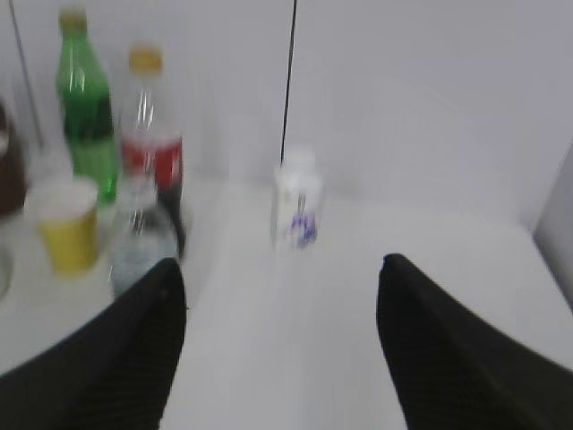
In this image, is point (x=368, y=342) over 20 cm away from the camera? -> Yes.
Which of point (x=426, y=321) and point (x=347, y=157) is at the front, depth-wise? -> Point (x=426, y=321).
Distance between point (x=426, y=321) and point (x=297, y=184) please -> 44.4 cm.
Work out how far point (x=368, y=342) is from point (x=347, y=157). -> 31.0 cm.
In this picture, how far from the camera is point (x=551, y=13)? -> 53.6 cm.
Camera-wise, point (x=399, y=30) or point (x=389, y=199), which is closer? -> Point (x=399, y=30).
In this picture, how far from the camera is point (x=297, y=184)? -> 52.9 cm.
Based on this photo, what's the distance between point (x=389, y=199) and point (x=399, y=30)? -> 25.4 cm.
